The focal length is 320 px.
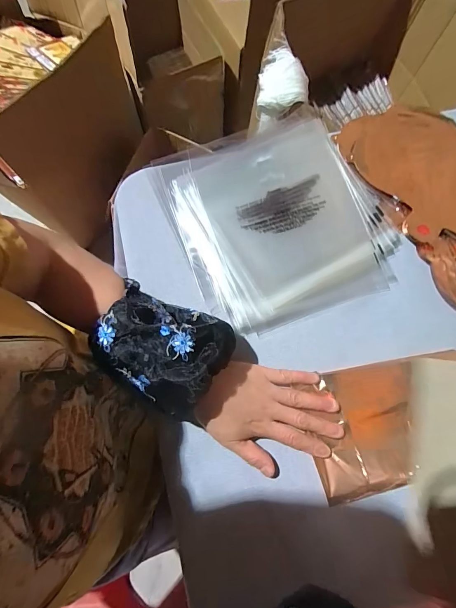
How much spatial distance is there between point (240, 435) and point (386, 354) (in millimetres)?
207

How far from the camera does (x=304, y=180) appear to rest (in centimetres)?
43.1

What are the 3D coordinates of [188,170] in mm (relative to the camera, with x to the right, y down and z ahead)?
(-54, -181, 435)

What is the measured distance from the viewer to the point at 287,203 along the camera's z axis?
42.5cm

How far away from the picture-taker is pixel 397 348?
1.320 ft

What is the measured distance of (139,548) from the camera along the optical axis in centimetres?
45.1

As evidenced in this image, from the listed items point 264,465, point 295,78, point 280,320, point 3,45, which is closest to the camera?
point 264,465

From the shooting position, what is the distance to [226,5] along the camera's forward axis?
1.00 meters

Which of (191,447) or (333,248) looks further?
(333,248)

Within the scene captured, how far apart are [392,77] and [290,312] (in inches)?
40.89

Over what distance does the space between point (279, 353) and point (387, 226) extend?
22.2 centimetres

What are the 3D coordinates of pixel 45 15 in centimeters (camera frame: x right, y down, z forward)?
(-51.7, -81.5, 91.1)

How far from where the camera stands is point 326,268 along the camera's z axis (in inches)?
16.27

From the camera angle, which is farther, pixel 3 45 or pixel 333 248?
pixel 3 45

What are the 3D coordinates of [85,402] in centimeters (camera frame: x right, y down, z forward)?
(-12.3, 8.5, 27.8)

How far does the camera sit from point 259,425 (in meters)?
0.35

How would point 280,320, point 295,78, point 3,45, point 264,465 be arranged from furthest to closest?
point 3,45
point 295,78
point 280,320
point 264,465

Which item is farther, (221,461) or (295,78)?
(295,78)

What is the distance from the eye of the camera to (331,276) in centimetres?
41.2

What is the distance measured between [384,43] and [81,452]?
4.041 feet

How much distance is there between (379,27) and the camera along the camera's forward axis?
34.77 inches

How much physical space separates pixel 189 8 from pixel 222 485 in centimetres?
135.0

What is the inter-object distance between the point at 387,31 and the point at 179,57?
690 mm
